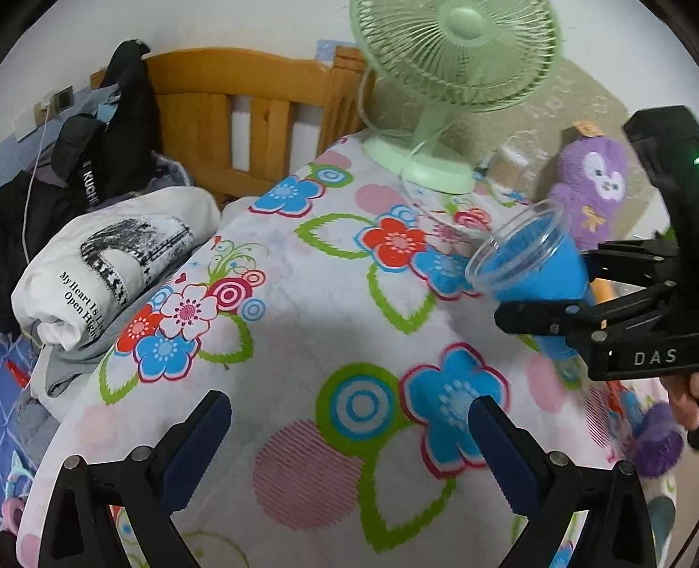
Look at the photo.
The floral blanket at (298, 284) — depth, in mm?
Maybe 199 mm.
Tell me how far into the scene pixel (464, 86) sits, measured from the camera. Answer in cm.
22.2 cm.
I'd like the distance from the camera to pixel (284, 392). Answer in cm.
Maybe 14.8 cm.
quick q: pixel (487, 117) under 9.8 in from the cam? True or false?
false
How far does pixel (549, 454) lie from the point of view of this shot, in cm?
Approximately 5.9 cm.
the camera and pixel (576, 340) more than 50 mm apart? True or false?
true
